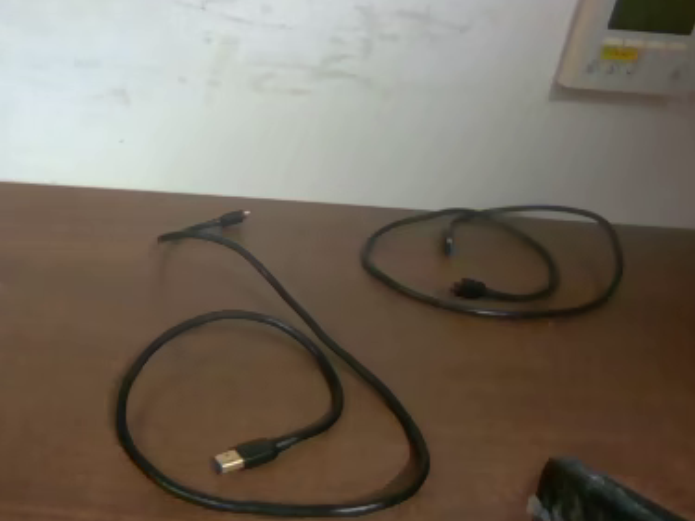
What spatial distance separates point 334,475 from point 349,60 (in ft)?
1.285

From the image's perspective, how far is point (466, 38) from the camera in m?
0.582

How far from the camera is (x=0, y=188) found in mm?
561

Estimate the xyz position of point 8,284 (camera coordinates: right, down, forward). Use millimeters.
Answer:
(-256, 18, 420)

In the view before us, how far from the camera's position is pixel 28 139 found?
0.551 meters

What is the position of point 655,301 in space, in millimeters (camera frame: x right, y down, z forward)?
(262, 36, 569)

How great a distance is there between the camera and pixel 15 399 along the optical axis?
1.056ft

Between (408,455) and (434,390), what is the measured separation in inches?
2.54

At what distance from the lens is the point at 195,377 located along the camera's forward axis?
0.370m

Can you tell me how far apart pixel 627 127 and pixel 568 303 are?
0.736 feet

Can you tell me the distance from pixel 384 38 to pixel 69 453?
1.464ft

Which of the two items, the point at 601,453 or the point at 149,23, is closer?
the point at 601,453

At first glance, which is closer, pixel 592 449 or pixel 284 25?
pixel 592 449

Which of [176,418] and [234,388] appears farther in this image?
[234,388]

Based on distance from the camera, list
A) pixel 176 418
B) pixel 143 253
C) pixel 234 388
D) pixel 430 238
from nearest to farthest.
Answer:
pixel 176 418 < pixel 234 388 < pixel 143 253 < pixel 430 238

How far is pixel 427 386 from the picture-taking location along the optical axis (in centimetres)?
40.5

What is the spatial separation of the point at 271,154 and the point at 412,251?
0.553 ft

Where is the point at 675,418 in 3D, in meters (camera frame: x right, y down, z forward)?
(0.208, 0.102, 0.424)

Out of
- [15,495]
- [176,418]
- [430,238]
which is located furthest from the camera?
[430,238]

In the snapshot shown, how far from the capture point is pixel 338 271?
52.2 cm

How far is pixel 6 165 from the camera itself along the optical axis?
0.559 m

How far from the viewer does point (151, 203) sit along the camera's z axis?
22.99 inches

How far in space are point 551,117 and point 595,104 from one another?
4.3 centimetres
